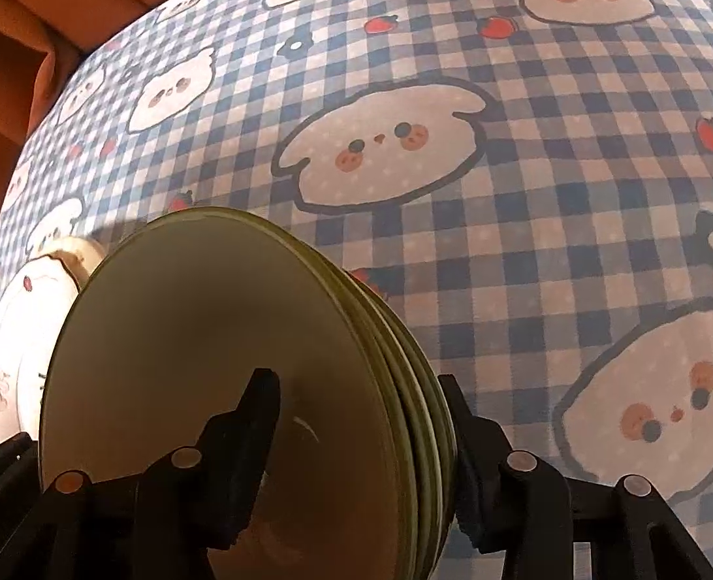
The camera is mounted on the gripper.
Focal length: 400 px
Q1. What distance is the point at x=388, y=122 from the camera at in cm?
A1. 20.3cm

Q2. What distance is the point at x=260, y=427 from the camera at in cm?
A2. 9.1cm

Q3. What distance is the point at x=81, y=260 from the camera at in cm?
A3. 20.0cm

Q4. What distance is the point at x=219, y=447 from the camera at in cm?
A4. 8.0cm

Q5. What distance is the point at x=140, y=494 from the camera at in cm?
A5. 6.2cm

